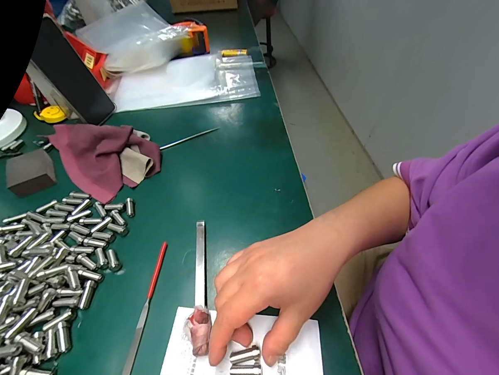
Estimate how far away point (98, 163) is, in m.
0.368
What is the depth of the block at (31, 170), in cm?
35.8
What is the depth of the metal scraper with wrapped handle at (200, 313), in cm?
25.5
